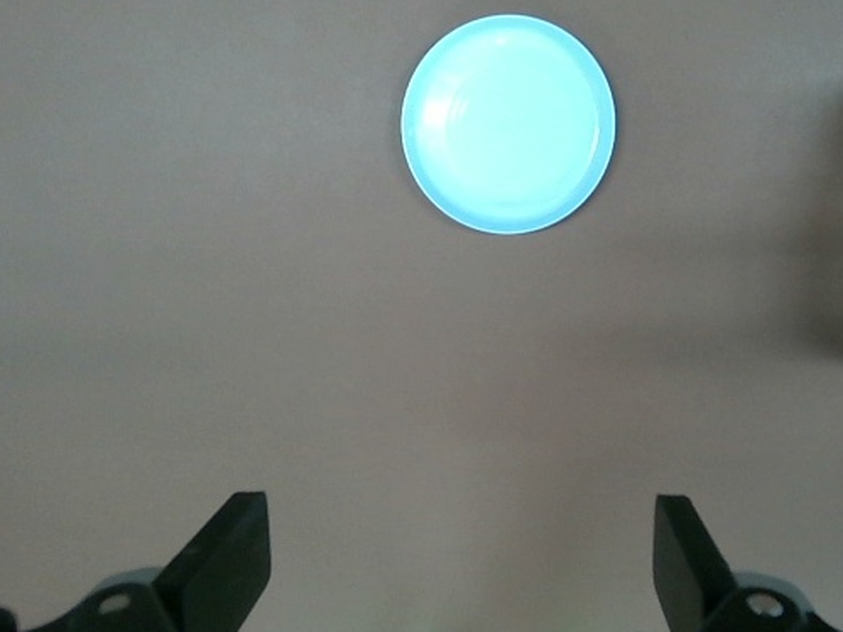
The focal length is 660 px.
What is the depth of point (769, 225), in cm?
58.8
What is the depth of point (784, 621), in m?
0.101
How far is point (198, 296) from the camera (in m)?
0.627
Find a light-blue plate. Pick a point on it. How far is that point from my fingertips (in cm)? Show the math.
Where the fingertips would meet: pixel (460, 532), depth ≈ 16.4 cm
Light-blue plate: pixel (509, 115), depth ≈ 57.3 cm
Ahead = object depth − fingertip depth = 57.3 − 16.4 = 40.9 cm
Right of the fingertips ≈ 1.7 cm
Down from the fingertips ≈ -21.0 cm
Total distance = √(ahead² + right² + down²) = √(40.9² + 1.7² + (-21.0)²) = 46.0 cm
